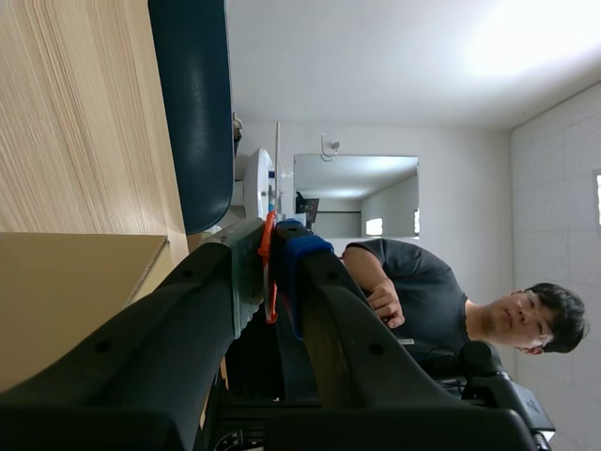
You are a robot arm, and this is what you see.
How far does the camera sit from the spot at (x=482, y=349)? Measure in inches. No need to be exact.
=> Roughly 38 in
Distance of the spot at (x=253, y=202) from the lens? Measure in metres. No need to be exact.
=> Roughly 2.40 m
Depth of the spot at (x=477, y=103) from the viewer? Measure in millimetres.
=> Roughly 2366 mm
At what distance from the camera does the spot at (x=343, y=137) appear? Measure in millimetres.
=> Roughly 2821 mm
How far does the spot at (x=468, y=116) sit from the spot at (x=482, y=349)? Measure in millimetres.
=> Roughly 2060 mm
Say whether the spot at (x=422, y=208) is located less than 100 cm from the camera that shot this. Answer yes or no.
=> No
